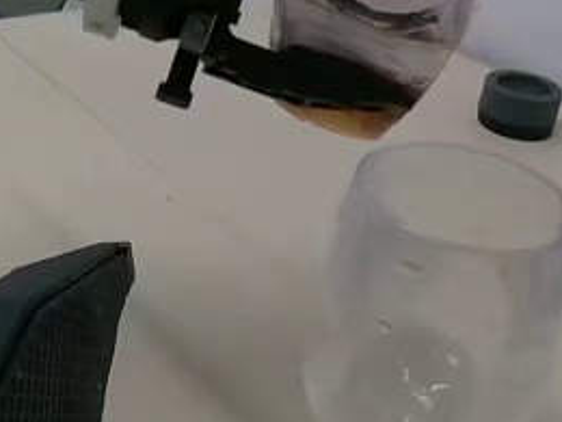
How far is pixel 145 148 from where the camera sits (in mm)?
562

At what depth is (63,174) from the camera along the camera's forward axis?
521mm

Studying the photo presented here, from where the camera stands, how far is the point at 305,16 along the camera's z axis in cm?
26.1

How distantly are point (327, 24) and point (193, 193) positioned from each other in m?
0.273

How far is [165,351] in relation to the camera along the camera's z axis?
396 mm

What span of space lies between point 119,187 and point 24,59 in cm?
19.9

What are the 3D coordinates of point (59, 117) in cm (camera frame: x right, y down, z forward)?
(-14.9, -6.3, 58.3)

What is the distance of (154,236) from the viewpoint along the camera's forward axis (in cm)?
47.5

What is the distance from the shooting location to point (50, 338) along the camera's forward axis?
0.079m

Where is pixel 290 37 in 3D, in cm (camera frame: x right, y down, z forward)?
(0.3, -5.6, 27.2)

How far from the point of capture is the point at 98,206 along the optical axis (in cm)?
49.5

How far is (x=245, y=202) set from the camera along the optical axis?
0.519 metres

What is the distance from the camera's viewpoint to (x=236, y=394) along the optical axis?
14.85 inches

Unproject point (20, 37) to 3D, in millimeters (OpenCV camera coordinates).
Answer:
(-209, -140, 693)
